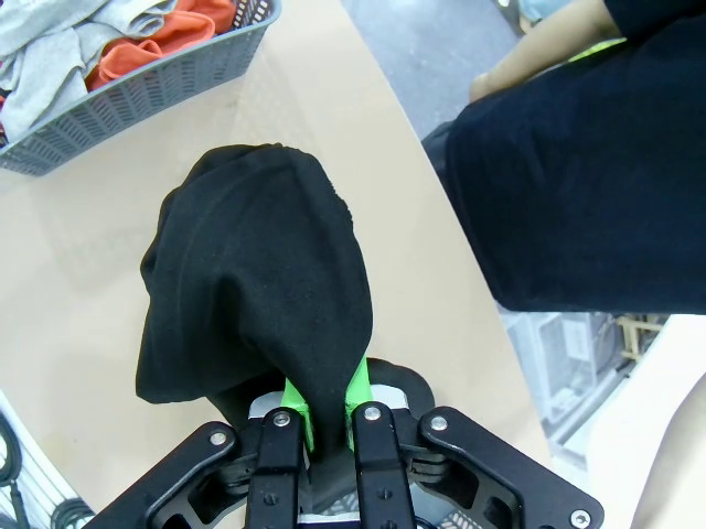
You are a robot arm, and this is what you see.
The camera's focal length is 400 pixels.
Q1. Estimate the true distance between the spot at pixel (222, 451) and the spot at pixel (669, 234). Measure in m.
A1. Roughly 0.437 m in a straight line.

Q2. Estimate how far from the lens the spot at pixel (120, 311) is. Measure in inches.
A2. Estimated at 14.7 in.

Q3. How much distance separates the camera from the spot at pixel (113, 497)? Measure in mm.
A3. Depth: 367 mm.

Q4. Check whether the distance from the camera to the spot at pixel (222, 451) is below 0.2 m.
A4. yes

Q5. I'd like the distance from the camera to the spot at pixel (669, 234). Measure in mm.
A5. The camera is 325 mm from the spot at pixel (669, 234).

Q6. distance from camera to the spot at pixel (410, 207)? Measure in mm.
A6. 485 mm.

